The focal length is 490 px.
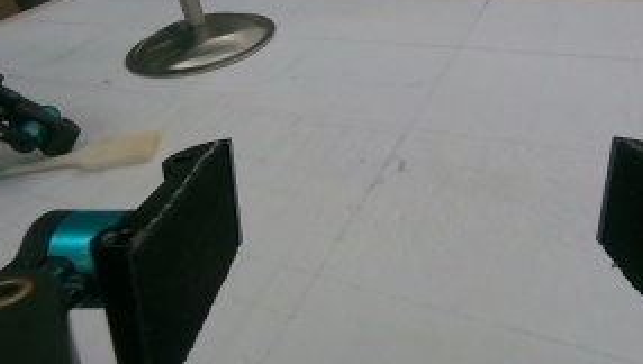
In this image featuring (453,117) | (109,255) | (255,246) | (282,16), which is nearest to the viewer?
(109,255)

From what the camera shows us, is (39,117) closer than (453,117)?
No

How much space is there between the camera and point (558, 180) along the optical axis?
251 millimetres

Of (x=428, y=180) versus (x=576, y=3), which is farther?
(x=576, y=3)

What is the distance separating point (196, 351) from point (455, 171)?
15.9cm

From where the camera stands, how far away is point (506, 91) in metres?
0.330

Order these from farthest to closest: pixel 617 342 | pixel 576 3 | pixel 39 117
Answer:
1. pixel 576 3
2. pixel 39 117
3. pixel 617 342

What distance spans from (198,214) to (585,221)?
0.205m

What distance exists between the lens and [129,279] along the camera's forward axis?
0.067m

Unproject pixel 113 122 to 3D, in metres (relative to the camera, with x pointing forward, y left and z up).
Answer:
(0.390, 0.159, 0.047)

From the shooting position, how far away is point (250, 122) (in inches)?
13.94

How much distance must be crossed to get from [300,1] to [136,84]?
0.213m

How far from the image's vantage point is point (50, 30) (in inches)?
24.14

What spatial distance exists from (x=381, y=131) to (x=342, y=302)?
13.4 centimetres

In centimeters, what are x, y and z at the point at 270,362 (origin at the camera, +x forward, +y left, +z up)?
(20.3, 2.0, -7.2)

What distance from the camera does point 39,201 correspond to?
12.71 inches

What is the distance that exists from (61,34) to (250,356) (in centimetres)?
53.0

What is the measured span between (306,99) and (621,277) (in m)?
0.239

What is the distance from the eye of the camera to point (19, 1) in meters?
2.309

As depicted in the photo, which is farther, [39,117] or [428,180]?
[39,117]

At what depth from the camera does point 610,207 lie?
0.099 metres

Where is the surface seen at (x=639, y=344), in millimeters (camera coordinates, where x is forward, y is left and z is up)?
(177, -120, -62)

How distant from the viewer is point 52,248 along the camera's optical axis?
7.6cm
